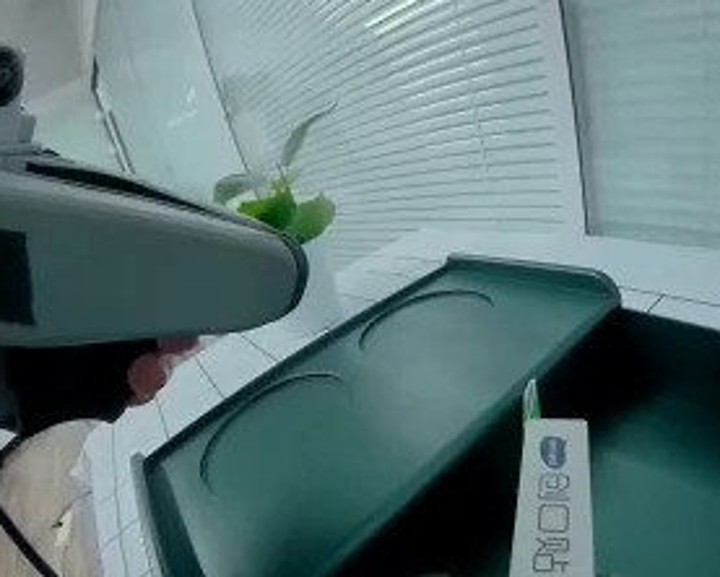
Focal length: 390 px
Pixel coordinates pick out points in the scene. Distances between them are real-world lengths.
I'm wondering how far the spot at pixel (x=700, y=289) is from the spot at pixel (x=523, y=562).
12.9 inches
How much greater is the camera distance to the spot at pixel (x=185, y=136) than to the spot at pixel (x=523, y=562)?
66.3 inches
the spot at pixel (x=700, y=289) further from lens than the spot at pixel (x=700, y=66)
no
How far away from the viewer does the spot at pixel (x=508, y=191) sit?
23.1 inches
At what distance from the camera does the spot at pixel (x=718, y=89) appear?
11.9 inches
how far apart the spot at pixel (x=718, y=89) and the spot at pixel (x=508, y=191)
12.9 inches
